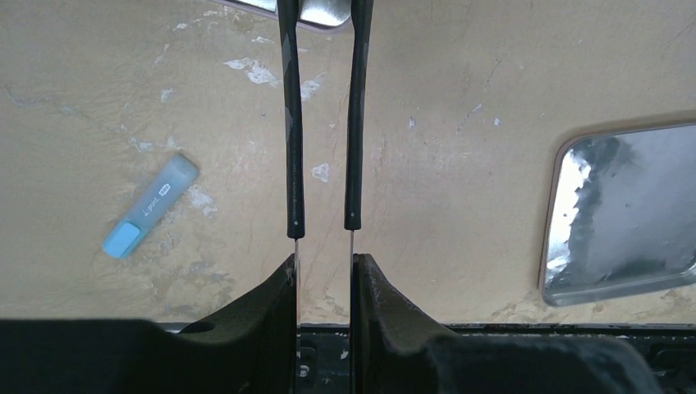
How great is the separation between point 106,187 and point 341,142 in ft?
0.67

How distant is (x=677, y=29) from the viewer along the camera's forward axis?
0.27m

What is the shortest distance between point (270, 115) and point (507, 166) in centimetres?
20.8

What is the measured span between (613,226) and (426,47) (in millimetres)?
257

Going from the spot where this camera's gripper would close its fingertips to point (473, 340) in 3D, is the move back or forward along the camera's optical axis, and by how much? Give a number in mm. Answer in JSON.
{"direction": "back", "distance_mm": 114}

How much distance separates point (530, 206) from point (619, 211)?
8.7 cm

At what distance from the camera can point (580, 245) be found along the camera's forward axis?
35.0cm

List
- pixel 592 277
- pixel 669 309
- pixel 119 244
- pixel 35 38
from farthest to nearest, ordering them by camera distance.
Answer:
pixel 669 309 > pixel 592 277 > pixel 119 244 > pixel 35 38

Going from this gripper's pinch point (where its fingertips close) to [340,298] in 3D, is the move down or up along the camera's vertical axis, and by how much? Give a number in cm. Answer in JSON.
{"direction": "down", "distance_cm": 7.8}

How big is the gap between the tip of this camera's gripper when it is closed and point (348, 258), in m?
0.20

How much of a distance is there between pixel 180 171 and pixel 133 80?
0.245 ft

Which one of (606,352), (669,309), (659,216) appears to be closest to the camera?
(606,352)

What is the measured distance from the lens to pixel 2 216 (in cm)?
30.6

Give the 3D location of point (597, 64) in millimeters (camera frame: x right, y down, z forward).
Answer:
(192, -107, 275)

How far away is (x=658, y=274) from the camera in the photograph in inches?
14.73

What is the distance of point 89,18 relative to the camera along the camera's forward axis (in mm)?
241

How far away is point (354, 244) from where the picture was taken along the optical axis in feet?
1.12

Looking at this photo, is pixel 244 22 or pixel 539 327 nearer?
pixel 244 22

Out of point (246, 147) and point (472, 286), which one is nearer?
point (246, 147)

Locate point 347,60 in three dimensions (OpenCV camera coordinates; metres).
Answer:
(-0.004, -0.105, 0.263)

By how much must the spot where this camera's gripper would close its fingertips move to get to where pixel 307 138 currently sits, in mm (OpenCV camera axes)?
(-30, -76, 142)

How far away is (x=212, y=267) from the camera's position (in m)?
0.34

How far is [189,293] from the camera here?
1.173 ft

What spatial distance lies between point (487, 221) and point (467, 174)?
0.06m

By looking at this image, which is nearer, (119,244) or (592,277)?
(119,244)

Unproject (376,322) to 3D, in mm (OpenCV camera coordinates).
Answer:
(5, 28, 81)

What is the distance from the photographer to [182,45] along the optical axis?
0.828ft
